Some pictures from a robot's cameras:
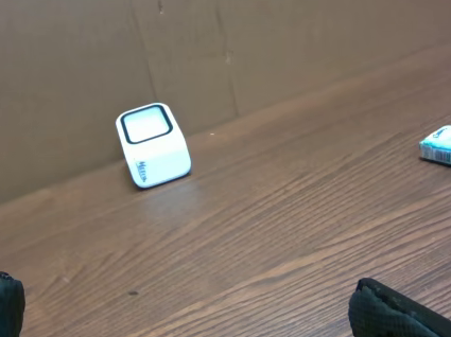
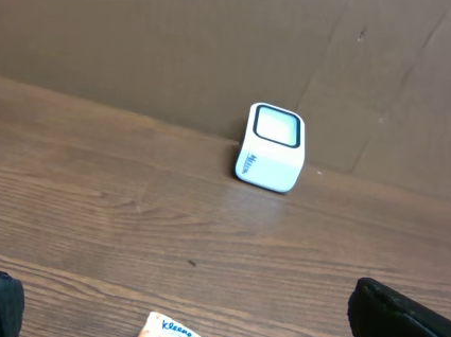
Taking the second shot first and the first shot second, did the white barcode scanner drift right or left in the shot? left
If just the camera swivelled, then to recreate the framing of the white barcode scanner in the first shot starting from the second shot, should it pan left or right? right
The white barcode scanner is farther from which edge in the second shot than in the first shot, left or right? left
